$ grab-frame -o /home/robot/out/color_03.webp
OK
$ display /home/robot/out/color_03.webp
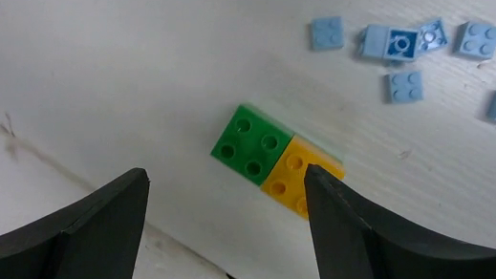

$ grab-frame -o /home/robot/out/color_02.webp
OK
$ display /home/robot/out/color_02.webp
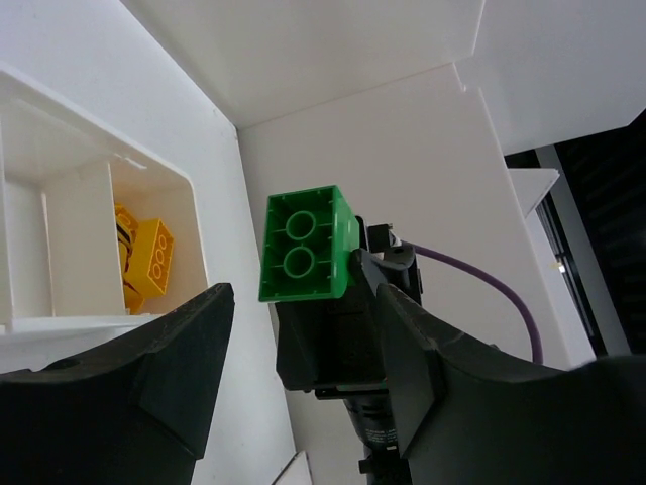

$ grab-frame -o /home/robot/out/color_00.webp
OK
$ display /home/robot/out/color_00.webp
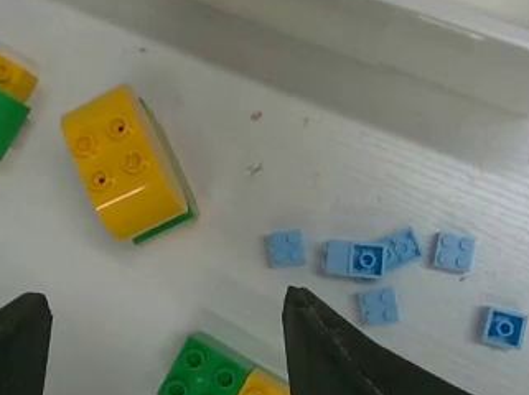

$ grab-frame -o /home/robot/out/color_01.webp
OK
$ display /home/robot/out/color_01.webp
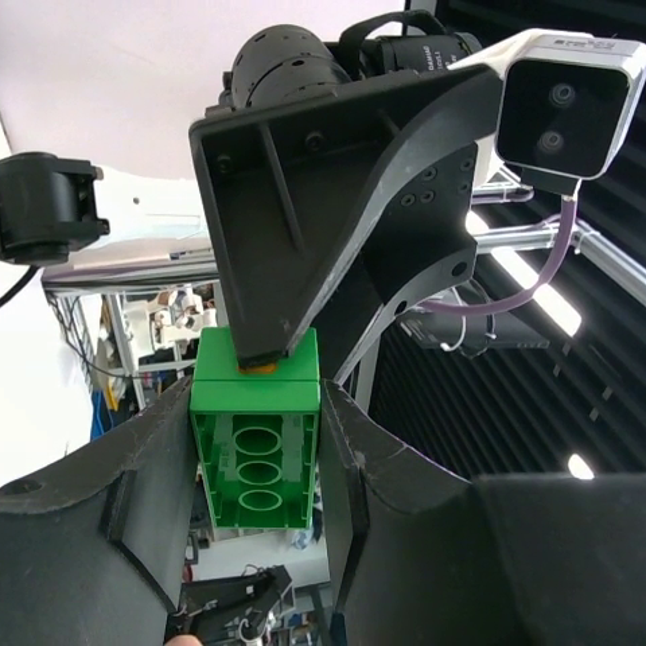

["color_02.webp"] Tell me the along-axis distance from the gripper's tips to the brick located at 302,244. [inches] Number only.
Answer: 0.8
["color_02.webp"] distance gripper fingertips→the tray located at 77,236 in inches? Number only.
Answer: 9.6
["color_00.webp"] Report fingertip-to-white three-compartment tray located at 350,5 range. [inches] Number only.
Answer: 6.0
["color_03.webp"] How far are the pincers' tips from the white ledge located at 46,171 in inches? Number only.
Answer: 6.2
